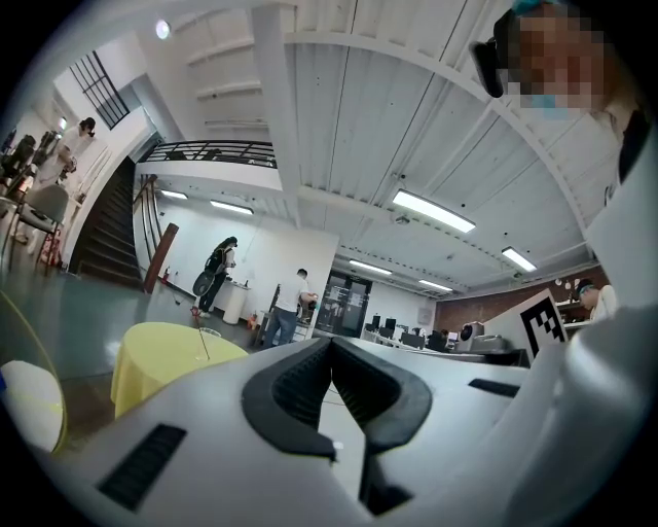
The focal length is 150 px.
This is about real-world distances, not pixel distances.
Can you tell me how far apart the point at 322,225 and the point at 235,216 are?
2137mm

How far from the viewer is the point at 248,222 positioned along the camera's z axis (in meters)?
3.360

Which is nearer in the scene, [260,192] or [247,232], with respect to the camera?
[260,192]

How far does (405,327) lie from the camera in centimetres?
316.2

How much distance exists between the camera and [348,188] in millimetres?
2132

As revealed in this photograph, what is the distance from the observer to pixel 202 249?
121.25 inches

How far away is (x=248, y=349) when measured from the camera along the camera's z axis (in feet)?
6.778

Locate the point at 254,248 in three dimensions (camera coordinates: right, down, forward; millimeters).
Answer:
(-1574, -274, 3190)

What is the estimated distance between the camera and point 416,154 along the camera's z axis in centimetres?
132.2

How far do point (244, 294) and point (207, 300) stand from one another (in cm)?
65.3

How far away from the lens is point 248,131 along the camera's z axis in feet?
14.327

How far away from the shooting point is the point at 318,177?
206.9 centimetres

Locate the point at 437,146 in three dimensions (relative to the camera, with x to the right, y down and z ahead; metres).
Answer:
(1.113, -1.151, 1.141)

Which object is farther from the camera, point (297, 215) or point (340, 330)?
point (340, 330)

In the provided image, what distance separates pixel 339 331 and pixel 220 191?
5249 mm

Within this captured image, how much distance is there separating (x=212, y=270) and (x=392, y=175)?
3040 mm

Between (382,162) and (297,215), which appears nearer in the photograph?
(382,162)
